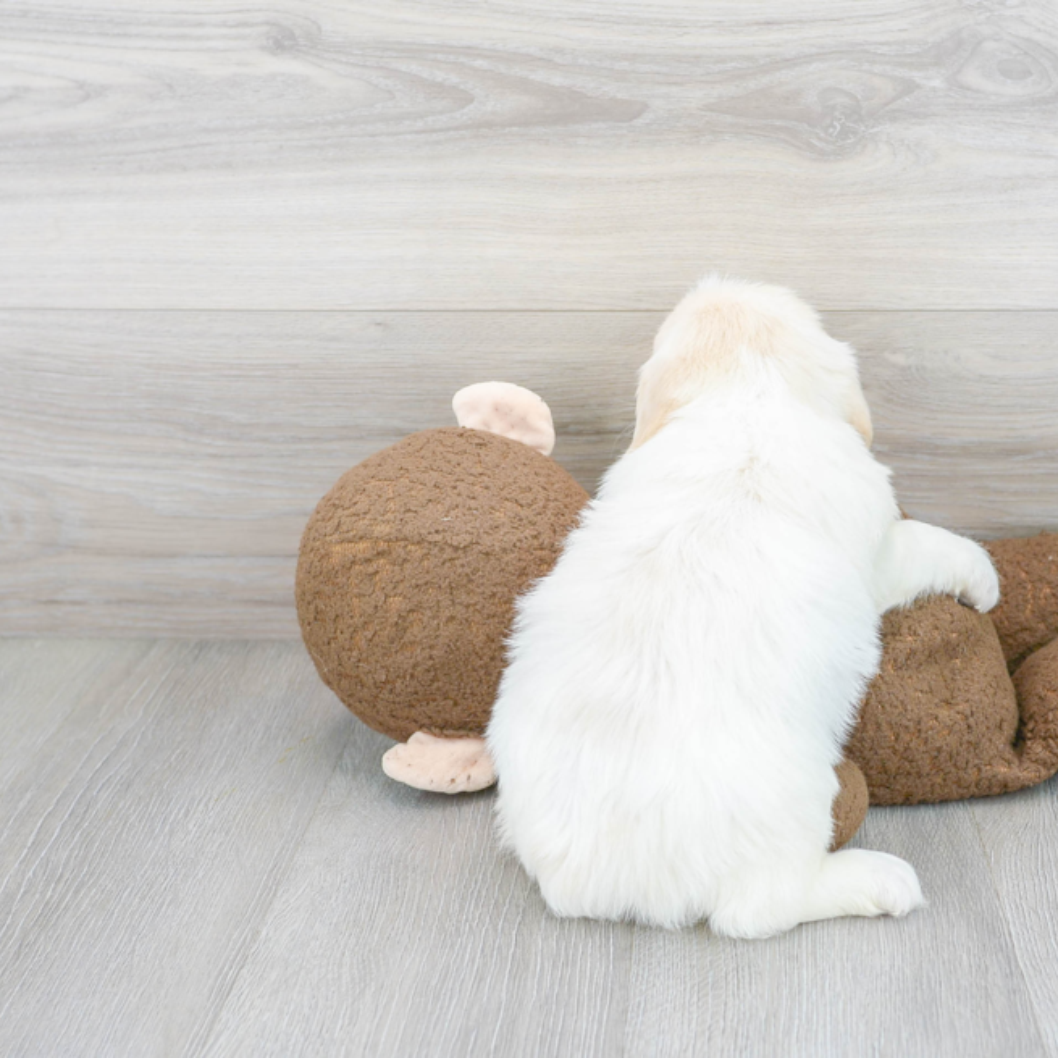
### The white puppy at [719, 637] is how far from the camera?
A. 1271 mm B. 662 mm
B.

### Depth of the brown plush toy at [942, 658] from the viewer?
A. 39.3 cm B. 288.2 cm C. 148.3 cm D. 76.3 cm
D.

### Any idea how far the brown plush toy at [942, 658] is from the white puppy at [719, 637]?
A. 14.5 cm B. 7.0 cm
A.

